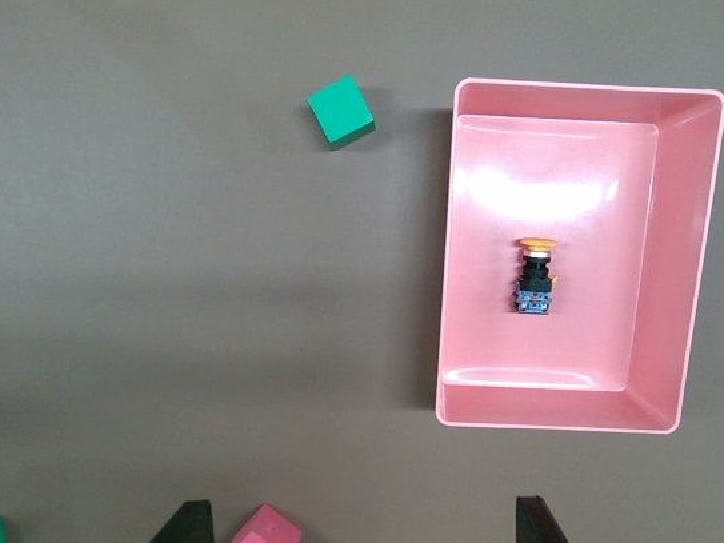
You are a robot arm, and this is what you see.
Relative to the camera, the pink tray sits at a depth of 21.8in.
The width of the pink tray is 9.9in.
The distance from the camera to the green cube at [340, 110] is 19.7in.
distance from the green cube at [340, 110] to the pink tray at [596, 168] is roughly 11.0in
